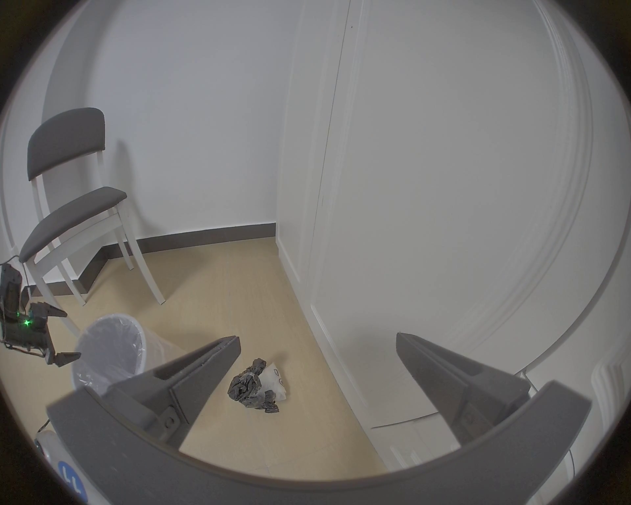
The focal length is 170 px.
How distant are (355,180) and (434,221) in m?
0.137

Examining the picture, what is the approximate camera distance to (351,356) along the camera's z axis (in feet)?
1.011

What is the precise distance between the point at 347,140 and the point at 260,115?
667mm

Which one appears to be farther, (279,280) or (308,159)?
(279,280)

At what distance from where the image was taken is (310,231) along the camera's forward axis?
1.368 feet

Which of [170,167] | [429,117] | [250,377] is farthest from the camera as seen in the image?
[170,167]

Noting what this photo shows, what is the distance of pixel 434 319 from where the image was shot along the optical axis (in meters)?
0.149

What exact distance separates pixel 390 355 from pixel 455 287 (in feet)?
0.463

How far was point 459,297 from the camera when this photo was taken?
0.124 metres

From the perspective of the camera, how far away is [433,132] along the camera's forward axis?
12.1cm

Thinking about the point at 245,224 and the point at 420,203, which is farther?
the point at 245,224

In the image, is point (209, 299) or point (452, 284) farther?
point (209, 299)

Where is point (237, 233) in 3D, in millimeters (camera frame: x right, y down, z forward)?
(-451, -114, 925)

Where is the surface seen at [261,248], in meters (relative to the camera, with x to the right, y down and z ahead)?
(-0.304, -0.030, 0.931)

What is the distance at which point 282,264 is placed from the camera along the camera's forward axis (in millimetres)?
833

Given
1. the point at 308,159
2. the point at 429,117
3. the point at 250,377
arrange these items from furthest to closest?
the point at 308,159, the point at 250,377, the point at 429,117

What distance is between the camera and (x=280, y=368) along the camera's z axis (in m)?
0.444

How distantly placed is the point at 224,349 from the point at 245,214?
0.916 m

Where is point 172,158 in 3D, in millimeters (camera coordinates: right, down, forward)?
(-653, -435, 566)

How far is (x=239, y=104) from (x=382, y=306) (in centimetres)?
91.2

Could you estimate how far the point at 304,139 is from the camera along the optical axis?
38.3cm

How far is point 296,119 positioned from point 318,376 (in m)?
0.754

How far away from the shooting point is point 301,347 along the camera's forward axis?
0.513 metres
